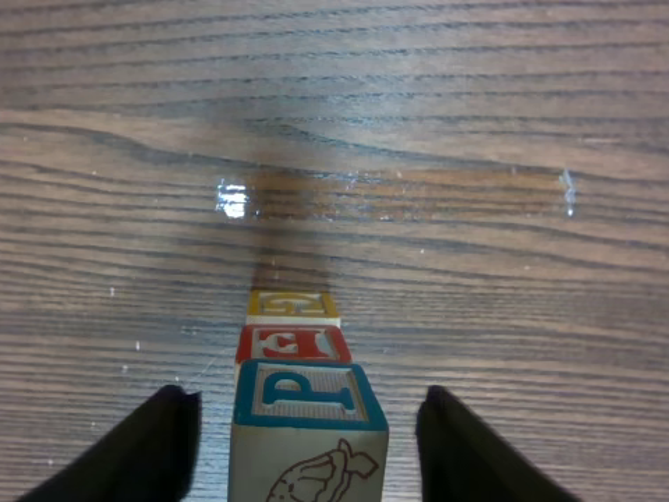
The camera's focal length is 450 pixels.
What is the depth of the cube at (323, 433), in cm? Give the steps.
Actual size ≈ 2.9 cm
Edges: (232, 430), (388, 436)
Size in the image = √((388 − 232)² + (436 − 430)²) = 156 px
Depth = focal length × actual size / size in the image = 450 × 2.9 / 156 = 8.4 cm
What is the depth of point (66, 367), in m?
0.173
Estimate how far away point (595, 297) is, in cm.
17.5
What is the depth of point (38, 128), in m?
0.156
